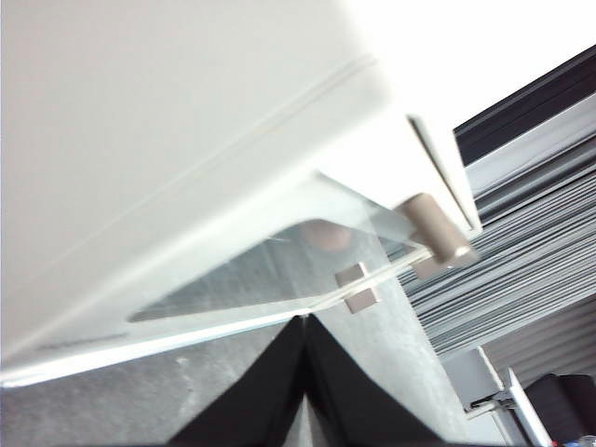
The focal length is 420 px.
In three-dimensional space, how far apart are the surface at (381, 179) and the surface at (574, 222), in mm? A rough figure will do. Roughly 1115 millimetres.
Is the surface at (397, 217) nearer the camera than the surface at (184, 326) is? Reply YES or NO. YES
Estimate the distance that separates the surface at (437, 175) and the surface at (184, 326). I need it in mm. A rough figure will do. Somewhere around 153 millimetres.
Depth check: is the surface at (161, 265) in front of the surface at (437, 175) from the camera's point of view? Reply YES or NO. YES
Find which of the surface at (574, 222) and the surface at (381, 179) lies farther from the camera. The surface at (574, 222).
